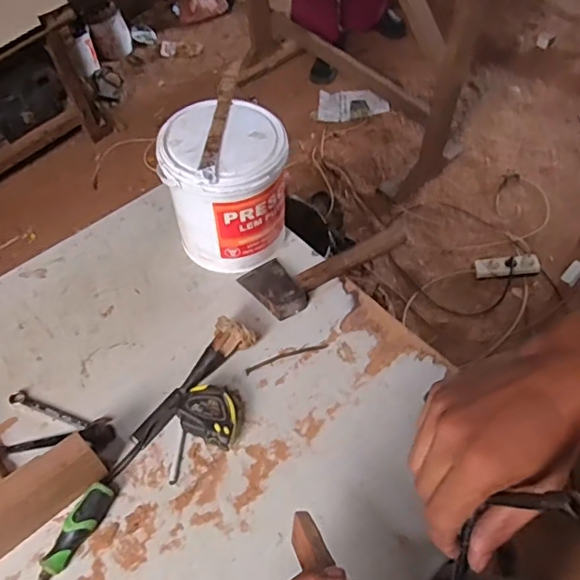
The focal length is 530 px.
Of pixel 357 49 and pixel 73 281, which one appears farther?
pixel 357 49

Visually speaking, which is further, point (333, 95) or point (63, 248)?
point (333, 95)

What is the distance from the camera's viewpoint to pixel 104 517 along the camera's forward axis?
63.9 centimetres

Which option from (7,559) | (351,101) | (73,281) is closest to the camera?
(7,559)

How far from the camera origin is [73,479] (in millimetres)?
602

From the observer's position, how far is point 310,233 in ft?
4.50

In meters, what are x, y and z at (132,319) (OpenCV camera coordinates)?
(-0.238, 0.045, 0.807)

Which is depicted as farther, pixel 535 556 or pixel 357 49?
pixel 357 49

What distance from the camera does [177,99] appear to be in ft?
7.27

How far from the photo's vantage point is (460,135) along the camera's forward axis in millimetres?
1993

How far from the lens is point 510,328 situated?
1.60m

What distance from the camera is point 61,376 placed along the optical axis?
0.75 meters

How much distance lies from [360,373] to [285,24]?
1.99 metres

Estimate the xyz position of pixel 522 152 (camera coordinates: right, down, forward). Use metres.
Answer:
(0.866, -0.512, 1.985)

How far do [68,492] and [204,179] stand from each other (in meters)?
0.41

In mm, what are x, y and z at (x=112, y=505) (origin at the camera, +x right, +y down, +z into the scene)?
(-217, 263, 649)

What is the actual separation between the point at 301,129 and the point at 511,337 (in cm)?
122.8

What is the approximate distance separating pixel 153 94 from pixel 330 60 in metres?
0.76

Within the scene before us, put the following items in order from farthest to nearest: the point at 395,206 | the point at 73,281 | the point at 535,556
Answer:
the point at 395,206 > the point at 535,556 > the point at 73,281

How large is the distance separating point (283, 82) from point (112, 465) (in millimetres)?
1976

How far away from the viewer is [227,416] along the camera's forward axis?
0.68m

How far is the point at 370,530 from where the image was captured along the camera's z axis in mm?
638

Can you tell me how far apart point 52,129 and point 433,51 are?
138.3 cm
